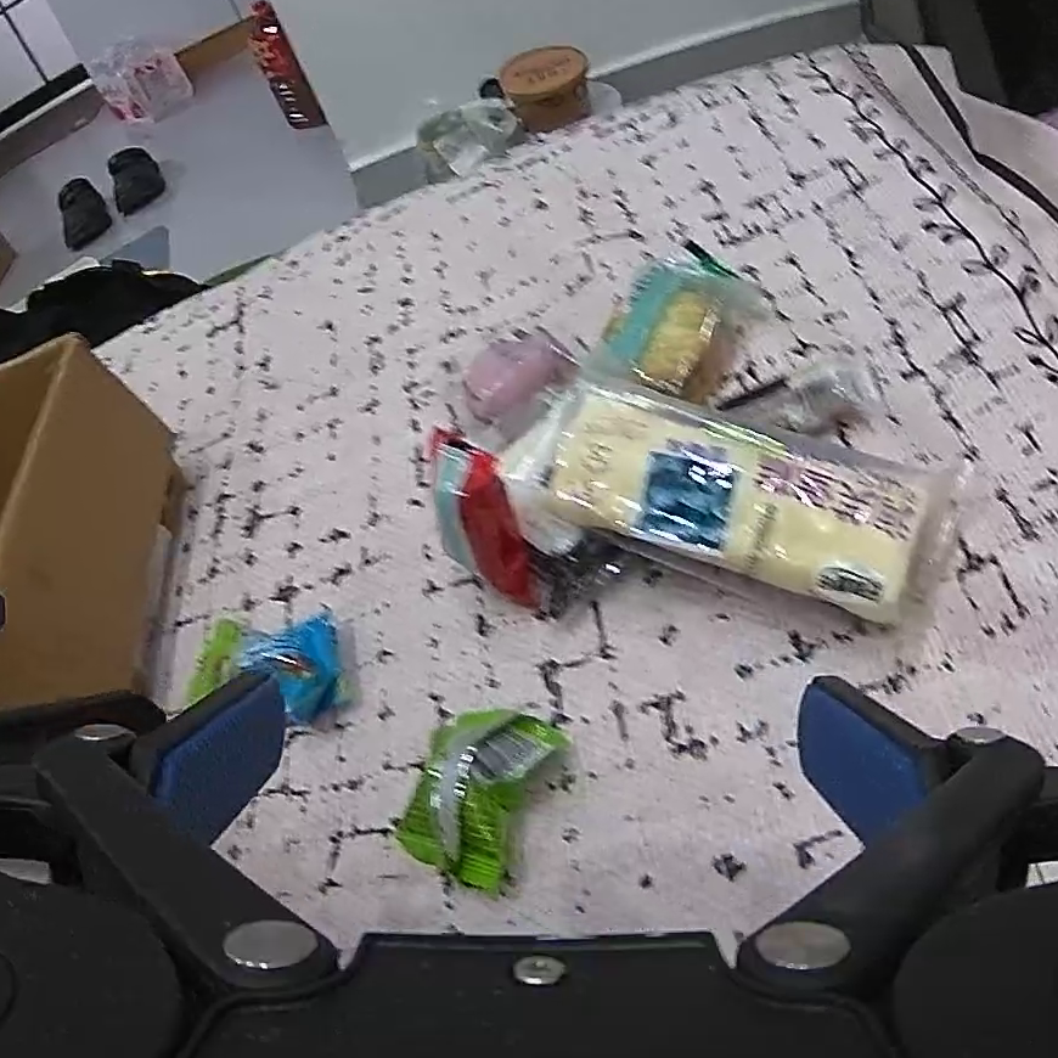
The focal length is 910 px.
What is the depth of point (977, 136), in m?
0.37
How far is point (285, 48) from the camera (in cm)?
160.9
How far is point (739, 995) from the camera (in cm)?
5.2
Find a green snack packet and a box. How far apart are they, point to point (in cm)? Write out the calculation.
Green snack packet: at (455, 823), depth ~ 24.4 cm
Box: at (29, 478), depth ~ 30.9 cm
Offset in the image plane ~ 19.6 cm
Depth offset = 30.9 - 24.4 = 6.5 cm
Distance = sqrt(offset in the image plane**2 + depth offset**2) = sqrt(19.6**2 + 6.5**2) = 20.6 cm
